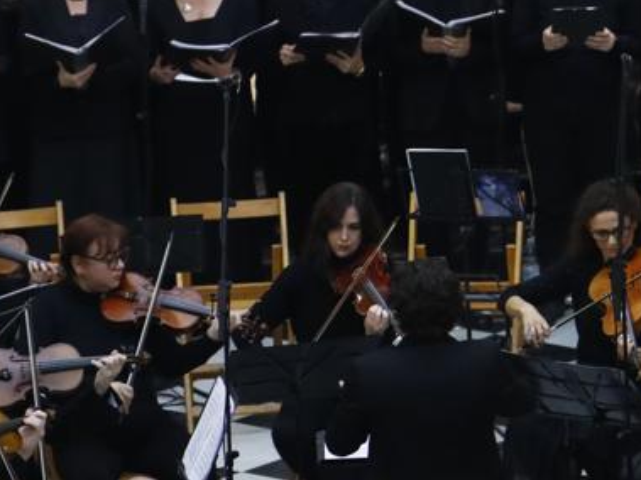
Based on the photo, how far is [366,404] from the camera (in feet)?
51.0

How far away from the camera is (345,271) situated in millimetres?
18718

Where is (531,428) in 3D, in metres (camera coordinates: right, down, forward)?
(0.61, 0.55, 18.31)

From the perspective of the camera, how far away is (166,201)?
22.3 metres

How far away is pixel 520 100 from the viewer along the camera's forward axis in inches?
878

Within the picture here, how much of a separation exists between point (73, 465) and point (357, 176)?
14.8 feet

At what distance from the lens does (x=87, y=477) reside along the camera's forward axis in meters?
17.7

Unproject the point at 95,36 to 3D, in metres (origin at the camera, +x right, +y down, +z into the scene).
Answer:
(-0.75, -0.68, 21.16)

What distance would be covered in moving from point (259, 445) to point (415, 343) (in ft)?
17.4

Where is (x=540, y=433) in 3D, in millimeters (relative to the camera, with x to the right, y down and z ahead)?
(634, 559, 18249)

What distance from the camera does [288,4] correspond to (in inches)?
847

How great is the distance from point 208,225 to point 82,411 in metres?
4.15

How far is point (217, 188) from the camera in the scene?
21936mm

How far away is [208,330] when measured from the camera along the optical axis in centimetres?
1842

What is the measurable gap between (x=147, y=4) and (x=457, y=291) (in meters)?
6.17

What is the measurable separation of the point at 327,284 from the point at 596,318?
0.80 meters

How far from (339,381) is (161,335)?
4.47 feet

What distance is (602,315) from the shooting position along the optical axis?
18581 millimetres
